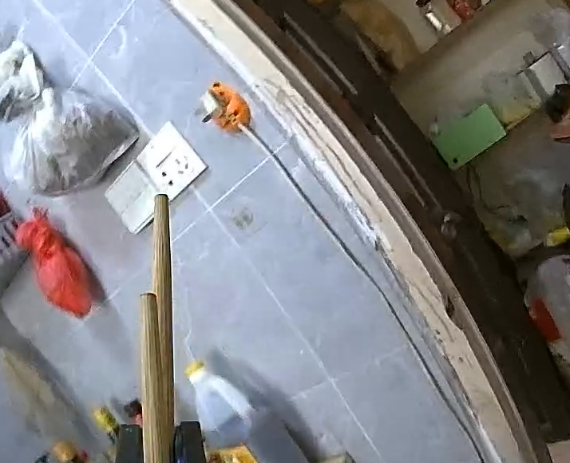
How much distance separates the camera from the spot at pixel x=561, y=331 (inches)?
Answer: 52.1
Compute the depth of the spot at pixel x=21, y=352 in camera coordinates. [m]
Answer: 0.911
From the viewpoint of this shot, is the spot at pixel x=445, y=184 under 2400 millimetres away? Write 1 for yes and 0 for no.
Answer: 1
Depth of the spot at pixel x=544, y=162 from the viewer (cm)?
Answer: 161.9
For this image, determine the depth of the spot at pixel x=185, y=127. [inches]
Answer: 25.9
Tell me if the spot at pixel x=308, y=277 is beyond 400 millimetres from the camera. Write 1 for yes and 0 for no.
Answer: 1
